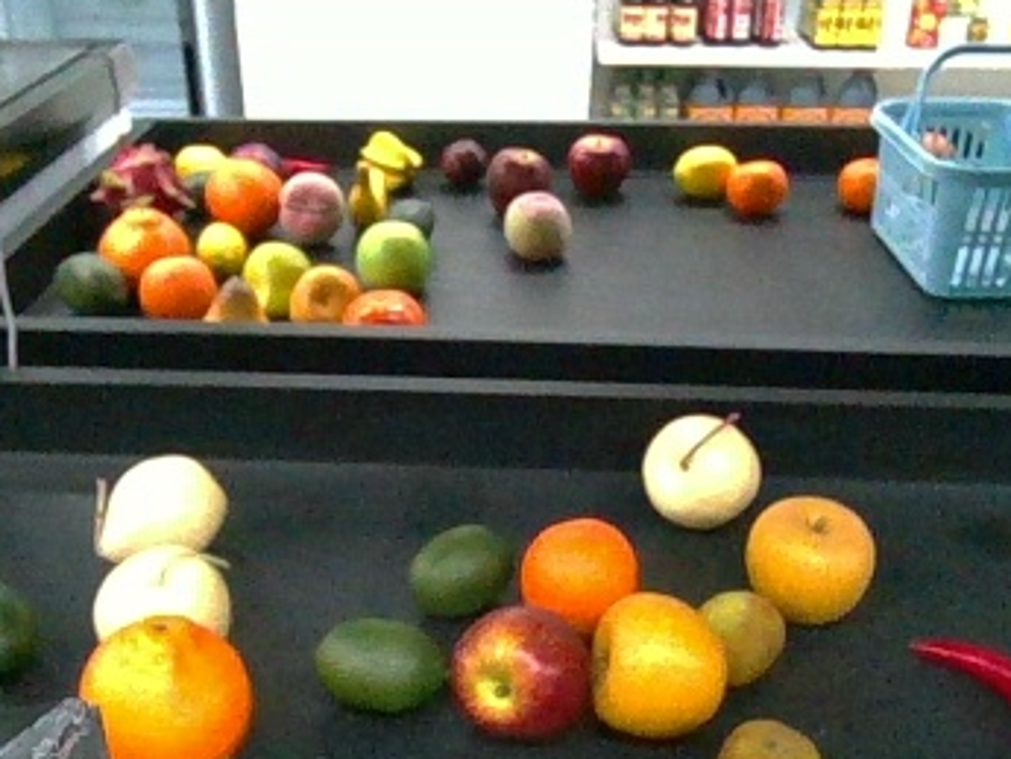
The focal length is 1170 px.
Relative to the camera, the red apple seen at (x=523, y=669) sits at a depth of 67.7 cm.
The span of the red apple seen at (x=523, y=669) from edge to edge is 8.2 cm.
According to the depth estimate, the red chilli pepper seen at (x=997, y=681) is 74.5 cm from the camera.
